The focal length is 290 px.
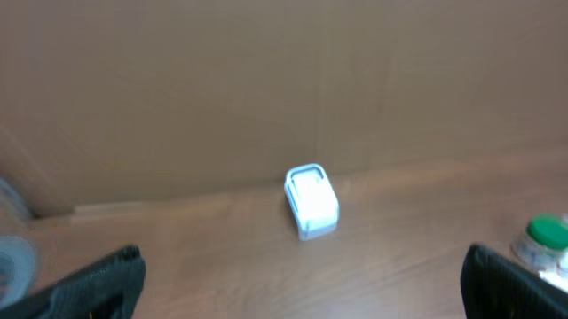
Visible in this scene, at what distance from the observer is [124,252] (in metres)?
0.083

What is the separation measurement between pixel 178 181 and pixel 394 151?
21.53 inches

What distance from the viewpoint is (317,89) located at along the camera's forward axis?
596mm

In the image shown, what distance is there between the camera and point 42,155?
613mm

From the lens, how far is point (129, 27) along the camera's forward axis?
47.7 cm

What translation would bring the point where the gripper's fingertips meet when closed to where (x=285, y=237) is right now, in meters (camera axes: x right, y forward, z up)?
(0.002, 0.533, -0.133)

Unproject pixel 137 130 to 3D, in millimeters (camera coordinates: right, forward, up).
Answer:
(-310, 603, 63)

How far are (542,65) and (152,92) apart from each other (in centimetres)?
84.5

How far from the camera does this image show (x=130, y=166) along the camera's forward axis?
0.659m

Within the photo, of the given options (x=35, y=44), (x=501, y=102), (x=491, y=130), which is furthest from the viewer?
(x=491, y=130)

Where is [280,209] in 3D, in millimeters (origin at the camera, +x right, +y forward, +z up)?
(-10, 688, -117)

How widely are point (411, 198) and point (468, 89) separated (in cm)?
28.0

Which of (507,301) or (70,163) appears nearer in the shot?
(507,301)

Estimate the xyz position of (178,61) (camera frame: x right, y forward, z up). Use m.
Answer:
(-0.194, 0.524, 0.181)

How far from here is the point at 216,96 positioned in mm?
577

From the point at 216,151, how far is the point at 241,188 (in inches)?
5.14

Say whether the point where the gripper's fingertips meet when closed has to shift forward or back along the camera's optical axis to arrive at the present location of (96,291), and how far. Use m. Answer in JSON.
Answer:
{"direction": "back", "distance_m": 0.028}

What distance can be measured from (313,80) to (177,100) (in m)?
0.274

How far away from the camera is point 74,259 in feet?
1.997

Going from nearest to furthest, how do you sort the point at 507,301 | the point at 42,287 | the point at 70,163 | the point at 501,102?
the point at 507,301 < the point at 42,287 < the point at 70,163 < the point at 501,102

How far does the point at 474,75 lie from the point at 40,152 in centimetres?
95.5

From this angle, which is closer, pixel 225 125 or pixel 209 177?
pixel 225 125

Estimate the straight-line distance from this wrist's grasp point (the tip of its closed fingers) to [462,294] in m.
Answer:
0.055

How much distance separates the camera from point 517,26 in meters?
0.571

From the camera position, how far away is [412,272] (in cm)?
55.2

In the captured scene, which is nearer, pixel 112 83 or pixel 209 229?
pixel 112 83

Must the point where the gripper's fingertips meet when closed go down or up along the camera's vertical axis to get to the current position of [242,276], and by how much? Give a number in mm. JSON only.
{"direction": "down", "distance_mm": 193}
